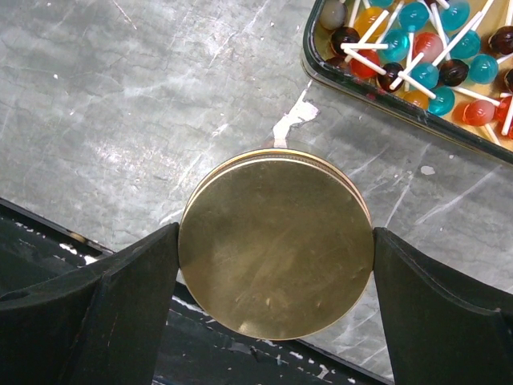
Q: Determine how far the end effector tips are from the gold lid. In centimetres, please. Roughly is fine. Answer in a sentence.
A: The gold lid is 1 cm away.
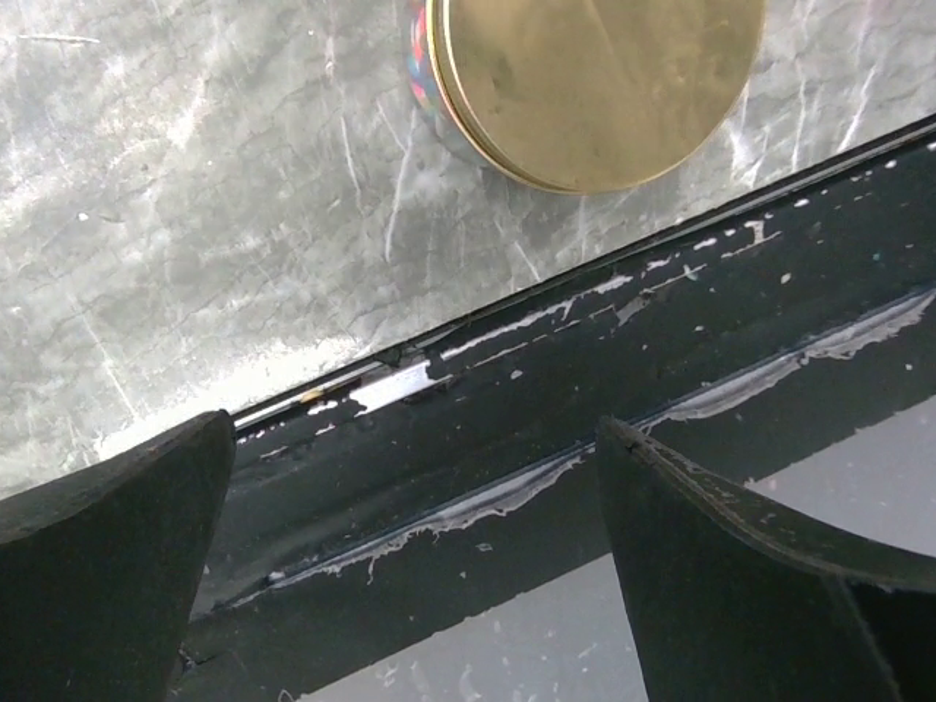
Q: Determine how far the end effector tips are from the gold lid. In centimetres, please. Roughly is fine. Answer in a sentence.
A: The gold lid is 9 cm away.
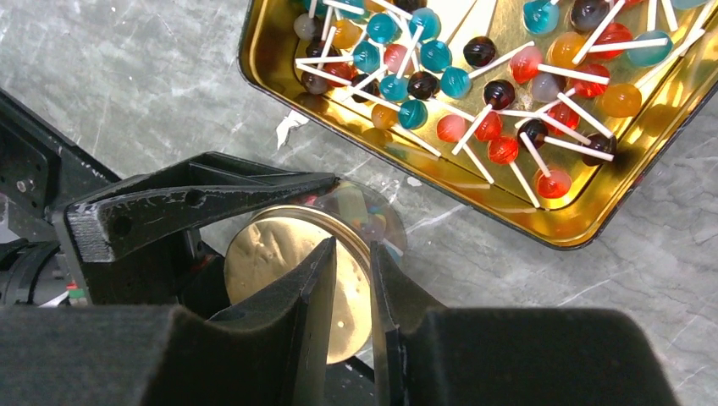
Q: Determine how far the end effector tips are from the gold tin at <566, 223>. In centimetres, please. Roughly is fine. Answer in a sentence.
A: The gold tin at <566, 223> is 10 cm away.
